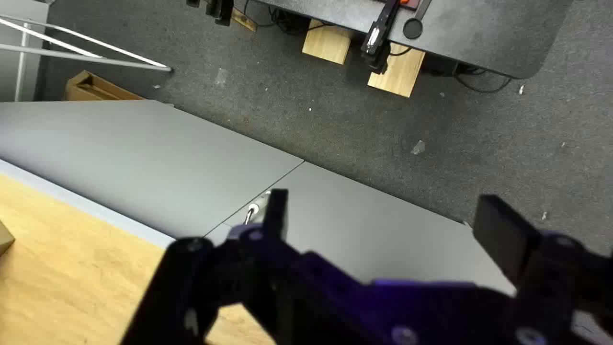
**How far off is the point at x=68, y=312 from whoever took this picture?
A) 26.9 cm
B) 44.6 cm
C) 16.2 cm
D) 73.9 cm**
B

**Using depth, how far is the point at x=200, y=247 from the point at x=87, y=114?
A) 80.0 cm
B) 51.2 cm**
A

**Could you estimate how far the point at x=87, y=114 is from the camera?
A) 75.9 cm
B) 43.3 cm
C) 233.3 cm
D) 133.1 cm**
A

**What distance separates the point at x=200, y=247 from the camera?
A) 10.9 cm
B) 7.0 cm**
A

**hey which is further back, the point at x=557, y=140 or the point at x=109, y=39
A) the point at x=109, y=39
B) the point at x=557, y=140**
A

